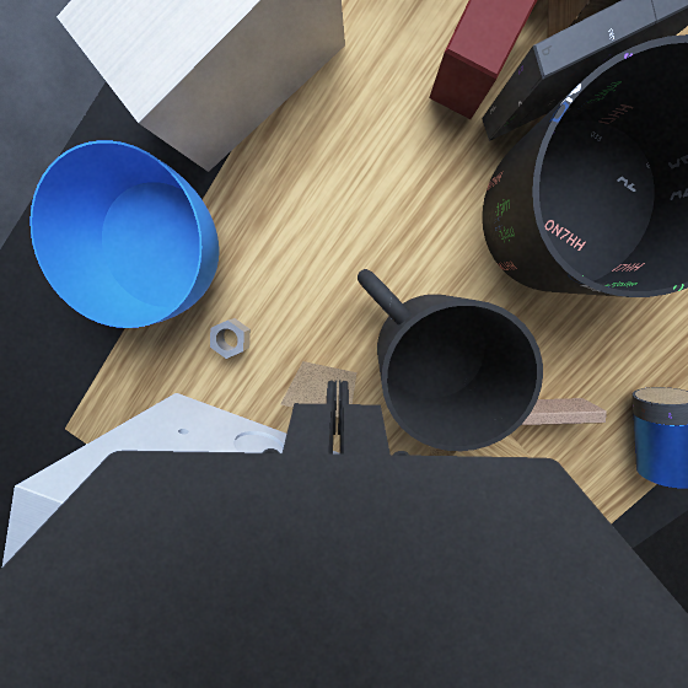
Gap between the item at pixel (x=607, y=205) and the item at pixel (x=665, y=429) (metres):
0.08
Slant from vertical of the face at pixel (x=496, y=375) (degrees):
0
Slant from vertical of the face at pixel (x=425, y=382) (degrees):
90
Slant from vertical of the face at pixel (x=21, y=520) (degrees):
90
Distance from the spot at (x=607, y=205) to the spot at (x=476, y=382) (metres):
0.15
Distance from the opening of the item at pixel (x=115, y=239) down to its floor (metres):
0.04
